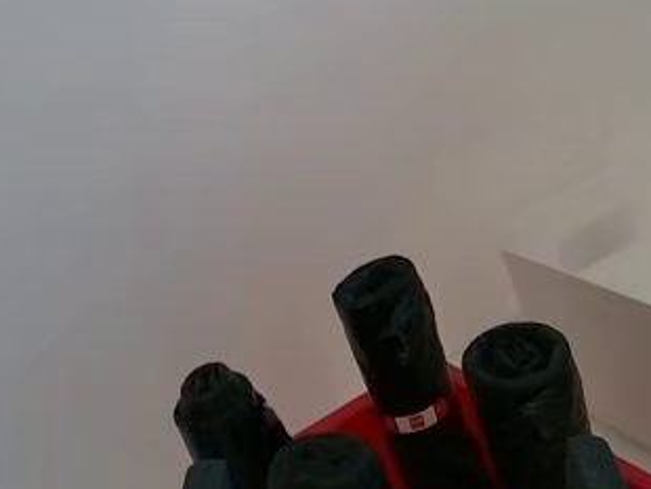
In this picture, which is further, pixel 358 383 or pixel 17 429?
pixel 358 383

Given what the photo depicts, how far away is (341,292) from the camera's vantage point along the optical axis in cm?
41.0

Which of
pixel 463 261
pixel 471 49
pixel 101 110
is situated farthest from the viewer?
pixel 463 261

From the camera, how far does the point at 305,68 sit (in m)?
0.529

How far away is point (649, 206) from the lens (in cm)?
58.2

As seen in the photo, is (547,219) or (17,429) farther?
(547,219)

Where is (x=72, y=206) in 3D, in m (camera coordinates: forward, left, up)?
(0.486, 0.146, 0.022)

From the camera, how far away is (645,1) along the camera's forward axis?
638mm

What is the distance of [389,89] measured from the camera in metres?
0.558

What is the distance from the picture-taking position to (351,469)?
0.281 metres

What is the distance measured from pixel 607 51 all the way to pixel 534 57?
73 millimetres

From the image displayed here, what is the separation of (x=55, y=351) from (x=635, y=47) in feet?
1.589

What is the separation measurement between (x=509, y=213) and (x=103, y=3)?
32.8 centimetres

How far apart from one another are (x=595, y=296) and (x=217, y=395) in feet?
0.680

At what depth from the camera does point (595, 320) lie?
1.470ft

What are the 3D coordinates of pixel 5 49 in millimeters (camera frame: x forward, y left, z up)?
(453, 174, 106)

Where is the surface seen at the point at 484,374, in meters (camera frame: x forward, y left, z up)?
(0.310, -0.060, -0.049)

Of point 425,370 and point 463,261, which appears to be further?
point 463,261

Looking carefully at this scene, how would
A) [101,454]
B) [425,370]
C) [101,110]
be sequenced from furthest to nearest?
[101,454]
[101,110]
[425,370]

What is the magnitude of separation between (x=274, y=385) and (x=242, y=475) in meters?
0.201

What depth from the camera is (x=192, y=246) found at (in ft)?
1.712

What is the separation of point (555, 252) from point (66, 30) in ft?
1.107

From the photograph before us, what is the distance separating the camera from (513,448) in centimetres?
31.0
